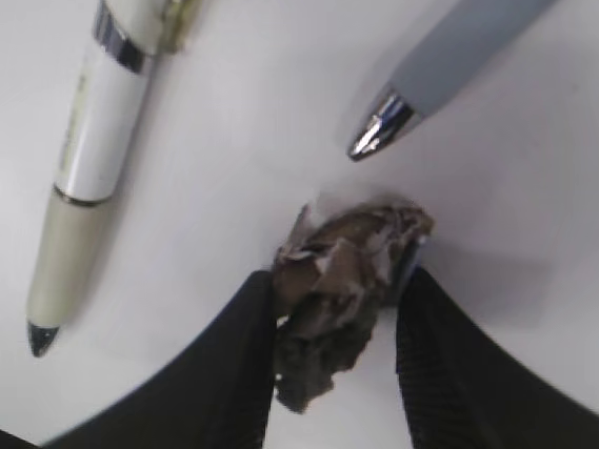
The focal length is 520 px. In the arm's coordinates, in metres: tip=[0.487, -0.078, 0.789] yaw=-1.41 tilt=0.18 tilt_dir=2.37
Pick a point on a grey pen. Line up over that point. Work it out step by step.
Grey pen: at (484, 23)
Where the gripper would land: (334, 285)
Offset right in the image ≈ 0.024 m
Offset up in the image ≈ 0.063 m
Image right, in the arm's axes = (cos(yaw), sin(yaw)) = (cos(-1.41), sin(-1.41)) = (0.160, -0.987)
Image up, in the arm's axes = (-sin(yaw), cos(yaw)) = (0.987, 0.160)
Move = offset right × image right + offset up × image up = 0.024 × (0.160, -0.987) + 0.063 × (0.987, 0.160) = (0.066, -0.014) m
Target = tip + move = (0.487, -0.078) + (0.066, -0.014) = (0.553, -0.092) m
Distance to move = √(0.066² + (-0.014)²) = 0.067 m
Lined up to begin with (within 0.02 m)? 0.067 ≥ 0.02, so no
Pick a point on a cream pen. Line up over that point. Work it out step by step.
Cream pen: at (106, 123)
Where the gripper would land: (334, 285)
Offset right in the image ≈ -0.043 m
Offset up in the image ≈ 0.041 m
Image right, in the arm's axes = (cos(yaw), sin(yaw)) = (cos(-1.41), sin(-1.41)) = (0.160, -0.987)
Image up, in the arm's axes = (-sin(yaw), cos(yaw)) = (0.987, 0.160)
Move = offset right × image right + offset up × image up = -0.043 × (0.160, -0.987) + 0.041 × (0.987, 0.160) = (0.034, 0.049) m
Target = tip + move = (0.487, -0.078) + (0.034, 0.049) = (0.521, -0.029) m
Distance to move = √(0.034² + 0.049²) = 0.060 m
Lined up to begin with (within 0.02 m)? 0.060 ≥ 0.02, so no
